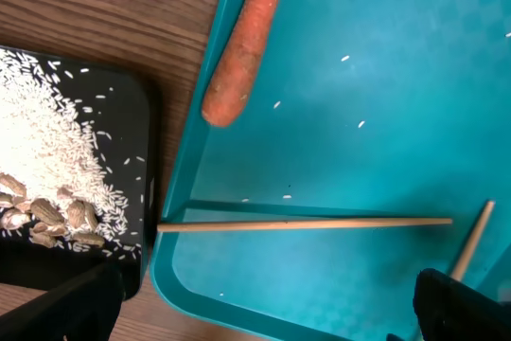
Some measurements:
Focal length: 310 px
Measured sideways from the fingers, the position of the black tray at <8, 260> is 9.0 in left.
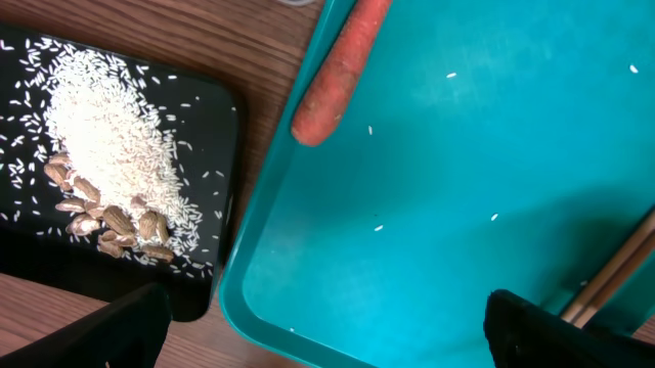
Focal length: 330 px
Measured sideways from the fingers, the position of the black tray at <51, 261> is 9.1 in left.
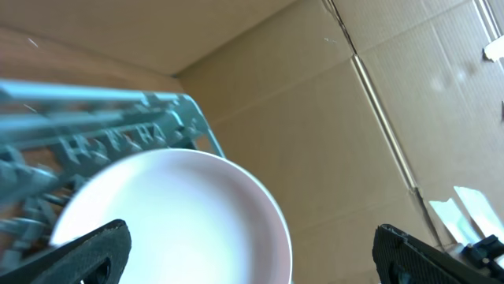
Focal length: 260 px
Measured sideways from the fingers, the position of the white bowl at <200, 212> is 2.2 in left.
